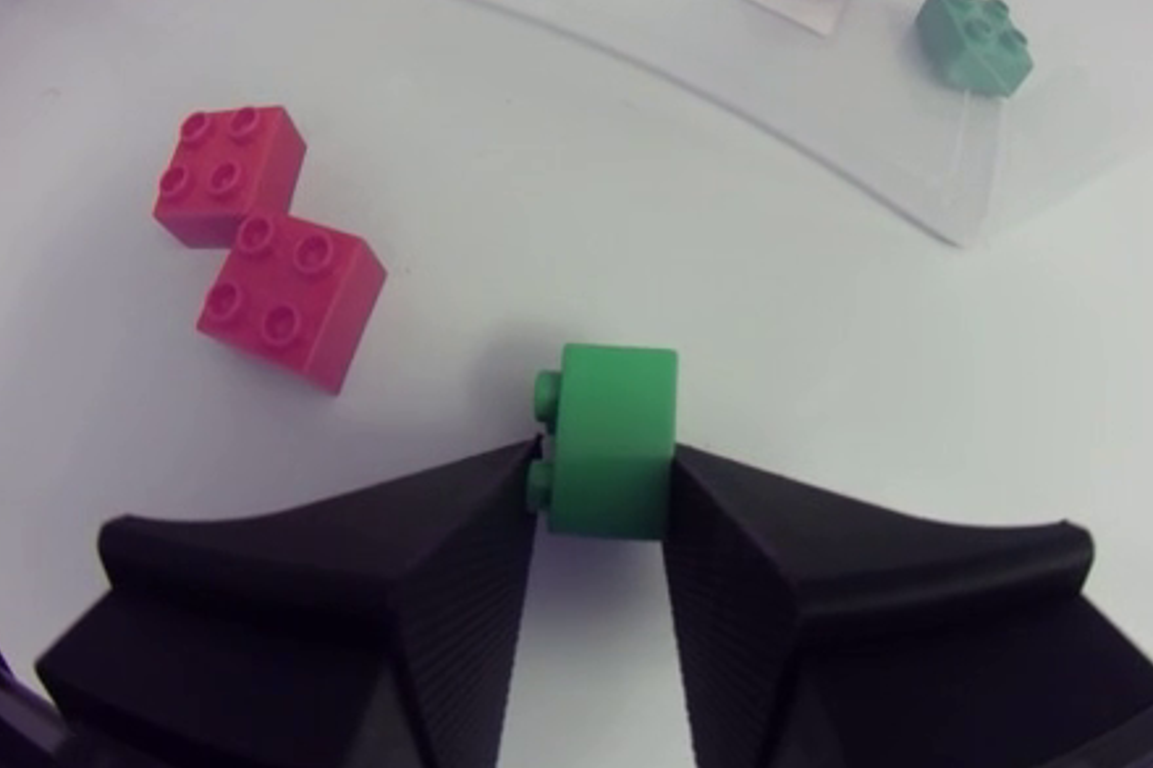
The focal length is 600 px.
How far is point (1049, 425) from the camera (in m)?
0.130
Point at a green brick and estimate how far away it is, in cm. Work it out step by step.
Position in the image: (614, 433)
Edges: (594, 535), (611, 347)
Span in the image = sqrt((611 - 594)**2 + (535 - 347)**2) = 189 px
Physical span ~ 3.2 cm
Distance from the camera = focal length * physical span / span in the image = 600 * 3.2 / 189 = 10.2 cm
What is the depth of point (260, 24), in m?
0.163
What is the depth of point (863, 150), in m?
0.156
